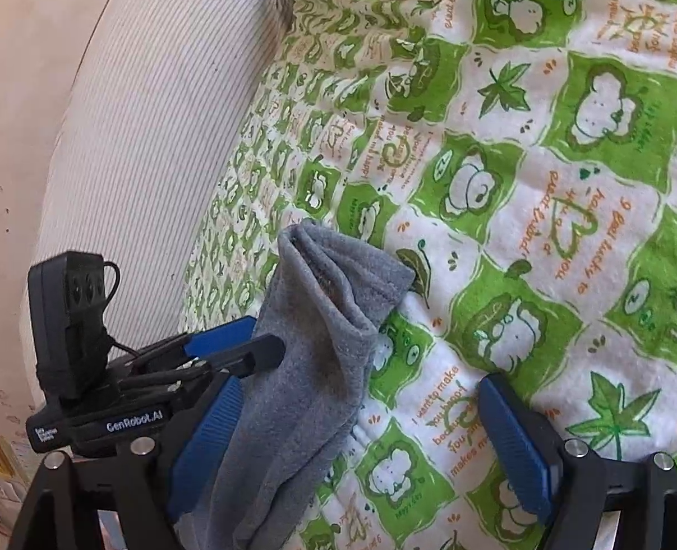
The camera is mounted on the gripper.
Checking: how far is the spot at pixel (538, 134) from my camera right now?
9.2 cm.
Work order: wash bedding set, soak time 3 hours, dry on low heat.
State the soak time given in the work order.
The soak time is 3 hours.
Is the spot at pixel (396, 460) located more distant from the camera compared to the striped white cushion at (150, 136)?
No.
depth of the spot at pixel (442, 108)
13.2 cm.
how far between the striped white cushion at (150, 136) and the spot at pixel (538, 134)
58.6 cm.
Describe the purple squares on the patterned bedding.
The squares are green and white, not purple.
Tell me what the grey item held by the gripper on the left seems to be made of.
It seems to be made of soft fabric.
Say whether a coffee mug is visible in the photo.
No, there's no coffee mug.
